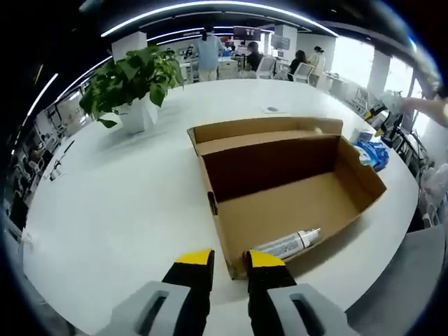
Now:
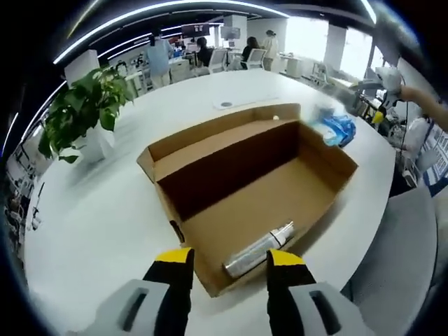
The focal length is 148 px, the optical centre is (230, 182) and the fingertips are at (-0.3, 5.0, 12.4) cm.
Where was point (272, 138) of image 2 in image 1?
[312, 147]
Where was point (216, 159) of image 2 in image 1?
[259, 152]
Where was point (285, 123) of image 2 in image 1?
[326, 136]
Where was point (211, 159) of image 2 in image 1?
[254, 150]
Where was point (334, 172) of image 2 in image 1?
[364, 192]
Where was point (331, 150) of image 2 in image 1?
[365, 170]
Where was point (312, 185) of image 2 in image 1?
[341, 201]
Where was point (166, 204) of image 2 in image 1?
[207, 177]
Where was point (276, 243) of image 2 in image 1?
[300, 245]
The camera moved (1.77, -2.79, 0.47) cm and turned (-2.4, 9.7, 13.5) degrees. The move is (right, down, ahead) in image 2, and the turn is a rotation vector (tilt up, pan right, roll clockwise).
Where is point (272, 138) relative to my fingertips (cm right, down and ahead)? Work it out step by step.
Same point in image 1: (312, 147)
Lens distortion: too large to triangulate
Depth ~ 25.3 cm
Right of the camera ~ 7.6 cm
Down from the camera ~ -8.0 cm
From the fingertips = (right, down, depth) - fingertips = (7.6, -8.0, 25.3) - (-0.3, 5.0, 12.4) = (7.9, -13.0, 12.9) cm
Between the fingers? no
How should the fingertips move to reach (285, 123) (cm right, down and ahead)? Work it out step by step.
Same point in image 1: (326, 136)
Lens distortion: too large to triangulate
Depth ~ 25.0 cm
Right of the camera ~ 10.3 cm
Down from the camera ~ -11.1 cm
From the fingertips = (right, down, depth) - fingertips = (10.3, -11.1, 25.0) - (-0.3, 5.0, 12.4) = (10.6, -16.1, 12.6) cm
Between the fingers? no
